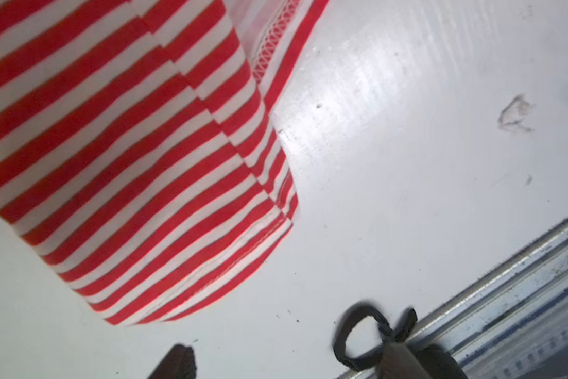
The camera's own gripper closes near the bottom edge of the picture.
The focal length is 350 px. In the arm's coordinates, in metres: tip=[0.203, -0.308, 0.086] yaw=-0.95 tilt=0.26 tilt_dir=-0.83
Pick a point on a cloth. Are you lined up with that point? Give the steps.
Cloth: pixel (66, 18)
Where the gripper would land: (248, 229)
Gap right in the image ≈ -0.051 m
Gap up in the image ≈ 0.080 m
Image right, in the arm's axes = (cos(yaw), sin(yaw)) = (cos(-0.95), sin(-0.95)) = (0.582, -0.813)
Image up, in the arm's axes = (-sin(yaw), cos(yaw)) = (0.813, 0.582)
Move = gap right * image right + gap up * image up = -0.051 * (0.582, -0.813) + 0.080 * (0.813, 0.582) = (0.035, 0.088) m
New position = tip + move = (0.203, -0.308) + (0.035, 0.088) = (0.238, -0.220) m
Distance to move = sqrt(0.035^2 + 0.088^2) = 0.095 m
Lined up (within 0.02 m)? 0.095 >= 0.02, so no
